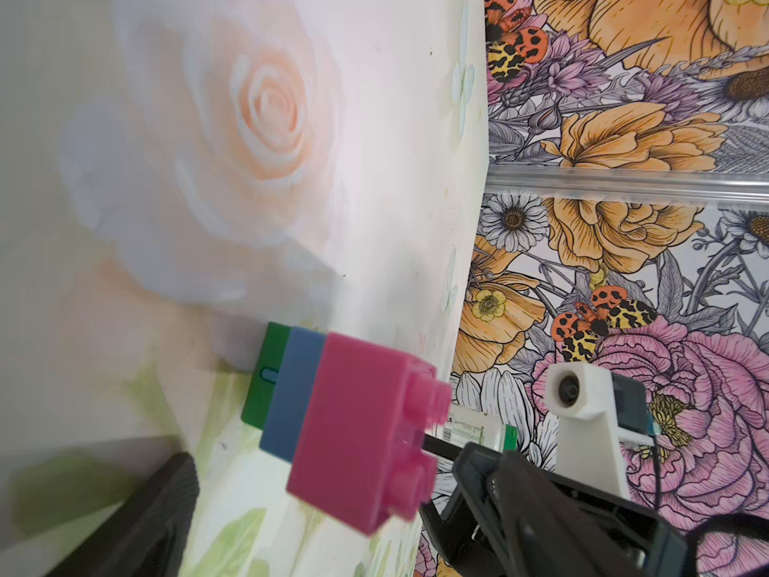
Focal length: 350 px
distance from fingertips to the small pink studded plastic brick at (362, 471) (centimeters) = 2.3
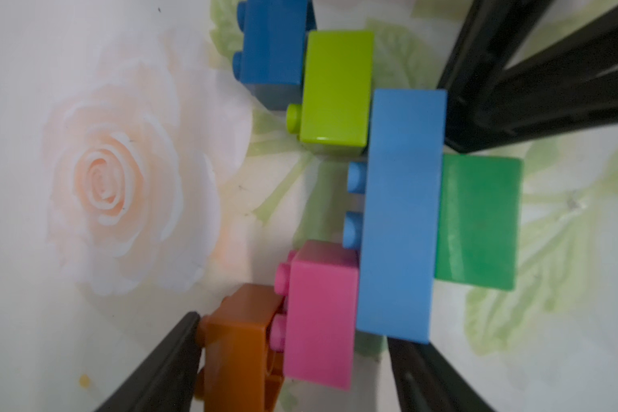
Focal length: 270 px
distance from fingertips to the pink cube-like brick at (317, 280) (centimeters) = 2.6
